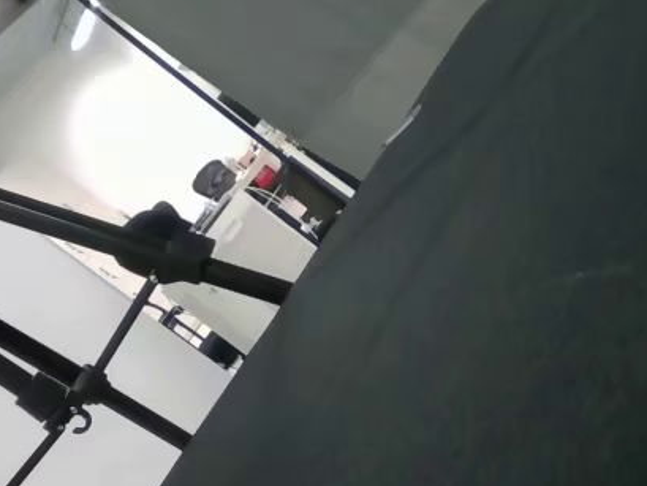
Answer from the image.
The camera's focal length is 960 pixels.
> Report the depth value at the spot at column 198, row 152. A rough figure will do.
23 feet or so.
